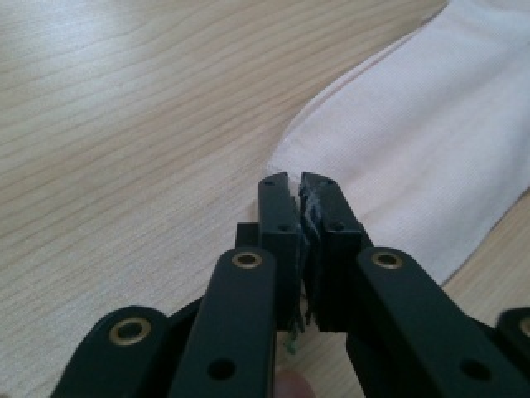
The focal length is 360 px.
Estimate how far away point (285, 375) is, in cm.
9.8
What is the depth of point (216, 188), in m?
0.12
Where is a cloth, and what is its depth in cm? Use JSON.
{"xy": [469, 108], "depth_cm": 15.2}
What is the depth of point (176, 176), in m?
0.12
